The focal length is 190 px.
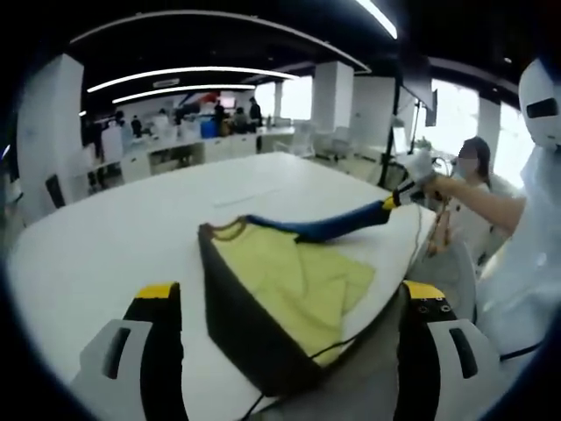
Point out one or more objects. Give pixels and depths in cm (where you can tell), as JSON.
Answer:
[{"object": "big white table", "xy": [114, 237]}, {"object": "garment", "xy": [290, 290], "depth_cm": 32.4}]

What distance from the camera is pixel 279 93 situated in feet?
20.992

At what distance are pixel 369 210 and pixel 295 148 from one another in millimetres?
2210

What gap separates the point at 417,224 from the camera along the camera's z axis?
1.870ft

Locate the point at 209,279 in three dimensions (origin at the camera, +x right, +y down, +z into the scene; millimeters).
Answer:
(-158, 148, 330)

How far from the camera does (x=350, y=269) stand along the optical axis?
0.389 m

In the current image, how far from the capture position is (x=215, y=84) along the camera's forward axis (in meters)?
6.037

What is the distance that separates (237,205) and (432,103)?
1363mm

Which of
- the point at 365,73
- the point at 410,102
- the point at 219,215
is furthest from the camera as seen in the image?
the point at 365,73

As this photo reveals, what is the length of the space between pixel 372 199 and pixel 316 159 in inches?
147.57

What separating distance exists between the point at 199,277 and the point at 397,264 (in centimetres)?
47.2

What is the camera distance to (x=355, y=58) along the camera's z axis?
123.69 inches

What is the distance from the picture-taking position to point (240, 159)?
121.9cm

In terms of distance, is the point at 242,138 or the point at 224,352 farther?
the point at 242,138

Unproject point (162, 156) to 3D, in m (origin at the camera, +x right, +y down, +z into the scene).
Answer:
(-3.215, -1.263, 3.879)

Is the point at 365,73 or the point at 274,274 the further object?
the point at 365,73

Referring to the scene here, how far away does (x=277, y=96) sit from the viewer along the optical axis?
6499 millimetres

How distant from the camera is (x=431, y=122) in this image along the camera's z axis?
1153 millimetres
